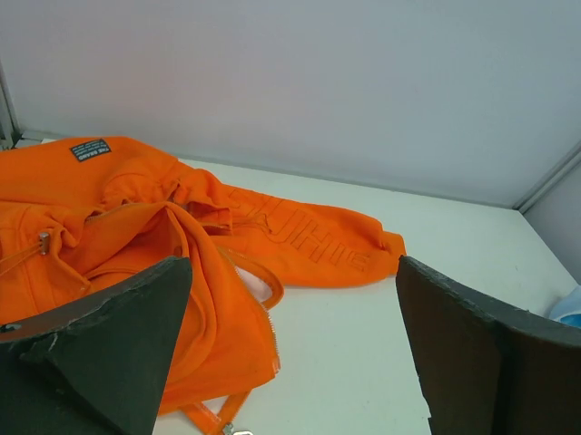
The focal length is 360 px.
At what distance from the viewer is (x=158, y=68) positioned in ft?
1.854

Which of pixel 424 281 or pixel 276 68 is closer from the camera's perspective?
pixel 424 281

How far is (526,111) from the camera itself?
0.740 m

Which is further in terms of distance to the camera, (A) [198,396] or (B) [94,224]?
(B) [94,224]

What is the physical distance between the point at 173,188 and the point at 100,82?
9.22 inches

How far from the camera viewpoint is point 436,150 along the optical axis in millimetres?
782

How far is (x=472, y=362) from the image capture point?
0.085 metres

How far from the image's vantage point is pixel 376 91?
65.4 centimetres

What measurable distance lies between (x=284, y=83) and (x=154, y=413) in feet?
1.923

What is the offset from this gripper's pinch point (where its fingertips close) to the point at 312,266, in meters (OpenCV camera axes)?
(0.035, 0.055, 0.418)

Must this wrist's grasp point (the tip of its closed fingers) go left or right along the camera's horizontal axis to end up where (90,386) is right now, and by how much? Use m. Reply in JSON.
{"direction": "left", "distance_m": 0.045}

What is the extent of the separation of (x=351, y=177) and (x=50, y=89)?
58.3 cm

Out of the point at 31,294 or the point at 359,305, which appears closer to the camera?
the point at 31,294

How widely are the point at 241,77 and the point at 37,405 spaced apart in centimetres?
60.0

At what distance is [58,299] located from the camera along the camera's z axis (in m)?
0.363

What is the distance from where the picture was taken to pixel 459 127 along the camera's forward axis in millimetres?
744

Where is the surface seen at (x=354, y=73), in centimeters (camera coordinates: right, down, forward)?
(11.2, -25.9, 62.2)

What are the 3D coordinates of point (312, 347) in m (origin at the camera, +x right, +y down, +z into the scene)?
(0.030, 0.173, 0.485)

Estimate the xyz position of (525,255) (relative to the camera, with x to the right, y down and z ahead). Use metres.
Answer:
(0.533, 0.078, 0.802)

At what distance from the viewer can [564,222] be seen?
874 millimetres

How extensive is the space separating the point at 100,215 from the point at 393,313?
444 mm

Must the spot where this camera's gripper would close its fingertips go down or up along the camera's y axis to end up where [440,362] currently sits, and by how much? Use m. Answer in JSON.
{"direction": "down", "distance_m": 0.023}

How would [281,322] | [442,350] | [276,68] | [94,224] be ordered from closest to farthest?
[442,350]
[94,224]
[281,322]
[276,68]

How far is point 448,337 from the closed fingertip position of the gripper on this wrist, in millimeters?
69

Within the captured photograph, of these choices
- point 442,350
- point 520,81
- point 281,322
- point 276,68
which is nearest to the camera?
point 442,350

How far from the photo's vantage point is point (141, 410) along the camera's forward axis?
0.343ft

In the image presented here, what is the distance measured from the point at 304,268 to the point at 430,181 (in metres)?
0.461
